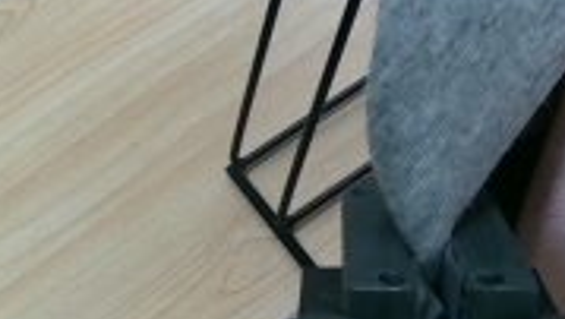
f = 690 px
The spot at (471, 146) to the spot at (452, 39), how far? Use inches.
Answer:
0.6 inches
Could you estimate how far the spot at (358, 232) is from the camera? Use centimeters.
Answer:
9.4 centimeters
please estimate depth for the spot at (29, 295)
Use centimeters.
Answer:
23.9 centimeters
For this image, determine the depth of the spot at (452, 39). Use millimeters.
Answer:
80 millimeters
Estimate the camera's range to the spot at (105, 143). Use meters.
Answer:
0.267 meters
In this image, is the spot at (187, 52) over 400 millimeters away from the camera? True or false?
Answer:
false
